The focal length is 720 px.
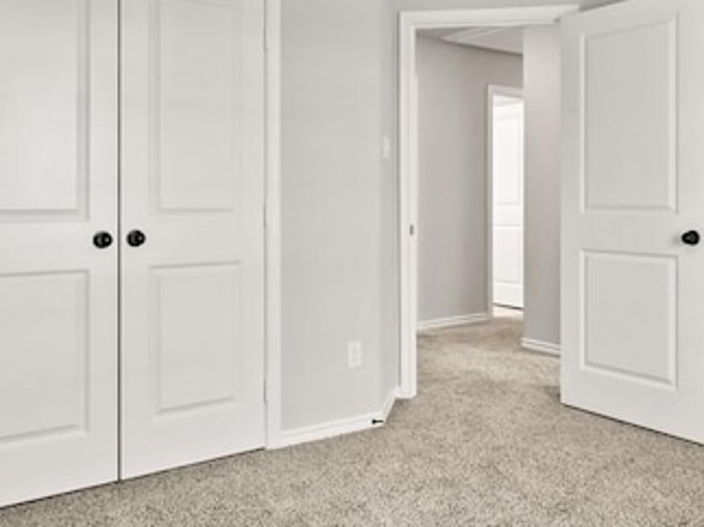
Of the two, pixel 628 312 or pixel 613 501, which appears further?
pixel 628 312

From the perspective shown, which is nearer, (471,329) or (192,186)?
(192,186)

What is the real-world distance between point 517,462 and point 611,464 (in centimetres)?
38

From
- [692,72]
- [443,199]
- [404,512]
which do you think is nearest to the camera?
[404,512]

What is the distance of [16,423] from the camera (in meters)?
2.63

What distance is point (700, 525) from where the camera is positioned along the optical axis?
2359mm

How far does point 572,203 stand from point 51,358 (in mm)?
2507

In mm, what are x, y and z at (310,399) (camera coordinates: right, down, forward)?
(-180, 605, 3304)

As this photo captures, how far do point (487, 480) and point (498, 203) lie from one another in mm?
5019

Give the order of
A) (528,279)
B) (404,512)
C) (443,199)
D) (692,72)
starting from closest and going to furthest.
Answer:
(404,512), (692,72), (528,279), (443,199)

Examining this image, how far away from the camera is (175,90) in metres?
2.86

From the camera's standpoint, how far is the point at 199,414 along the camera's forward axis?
119 inches

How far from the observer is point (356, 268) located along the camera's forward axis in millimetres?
3411

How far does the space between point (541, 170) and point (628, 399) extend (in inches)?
83.3

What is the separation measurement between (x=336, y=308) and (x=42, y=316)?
1256 mm

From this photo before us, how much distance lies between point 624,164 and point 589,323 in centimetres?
83

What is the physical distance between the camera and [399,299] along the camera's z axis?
13.0 feet

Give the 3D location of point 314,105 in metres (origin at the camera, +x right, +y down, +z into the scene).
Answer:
(-0.16, -0.72, 3.22)

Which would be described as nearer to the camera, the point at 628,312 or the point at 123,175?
the point at 123,175

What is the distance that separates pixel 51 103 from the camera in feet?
8.56

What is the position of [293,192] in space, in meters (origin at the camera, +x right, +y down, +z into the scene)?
(-0.26, -0.32, 3.20)

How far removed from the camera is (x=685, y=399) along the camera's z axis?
3198 millimetres

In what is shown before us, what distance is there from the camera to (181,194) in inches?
115
